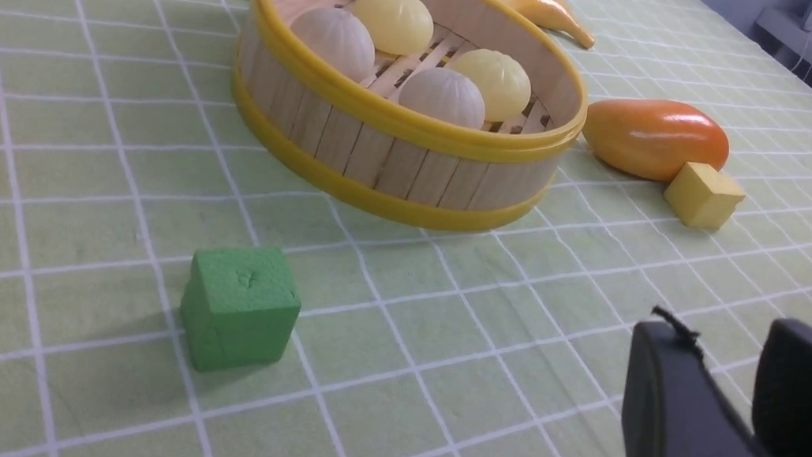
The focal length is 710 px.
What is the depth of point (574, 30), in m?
0.714
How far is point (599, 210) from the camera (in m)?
0.501
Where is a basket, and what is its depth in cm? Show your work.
Location: (439, 175)
Opposite edges: (248, 20), (558, 163)
Size in the image = √((558 - 248)² + (163 - 20)²) = 341 px
True size ≈ 19.7 cm
Depth = focal length · true size / size in the image = 710 · 19.7 / 341 = 41.0 cm
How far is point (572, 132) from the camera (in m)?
0.433
